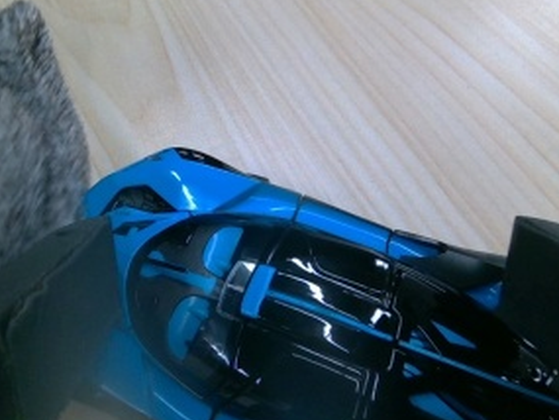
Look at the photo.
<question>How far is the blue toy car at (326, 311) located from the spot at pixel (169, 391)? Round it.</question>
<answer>3 cm</answer>
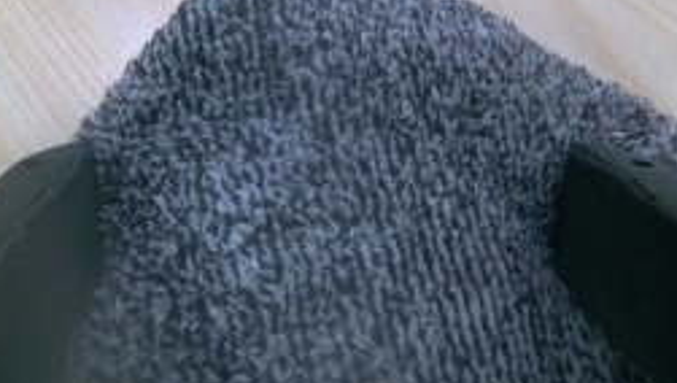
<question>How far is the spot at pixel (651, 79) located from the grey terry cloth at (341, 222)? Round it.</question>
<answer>9 cm</answer>
